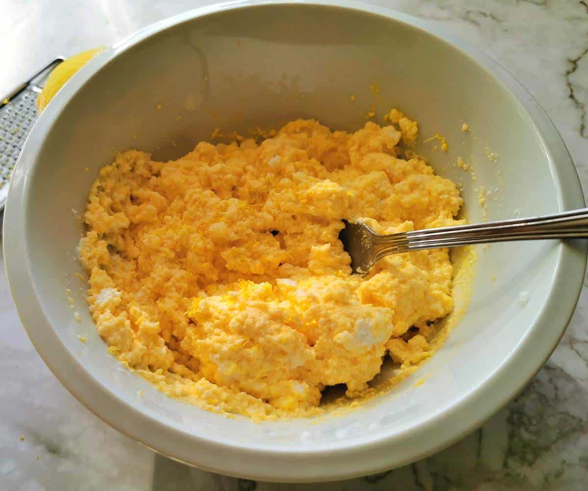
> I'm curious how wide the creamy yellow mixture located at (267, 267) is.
17.0 centimetres.
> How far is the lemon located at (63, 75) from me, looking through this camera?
42.2 centimetres.
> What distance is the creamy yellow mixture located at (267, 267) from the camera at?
36.3 centimetres.
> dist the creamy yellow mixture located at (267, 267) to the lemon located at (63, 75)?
16.3 centimetres.
